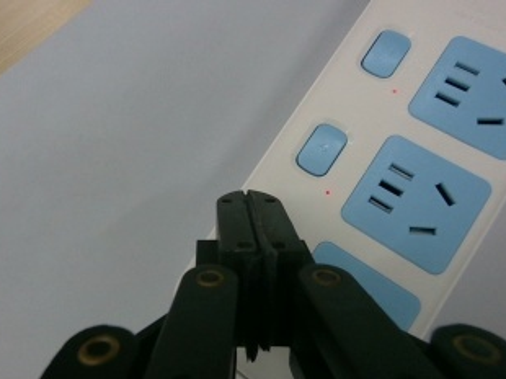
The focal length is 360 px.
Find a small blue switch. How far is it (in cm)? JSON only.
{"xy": [322, 149], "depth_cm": 12.0}
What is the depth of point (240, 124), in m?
0.16
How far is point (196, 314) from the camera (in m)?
0.06
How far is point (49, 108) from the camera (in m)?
0.18
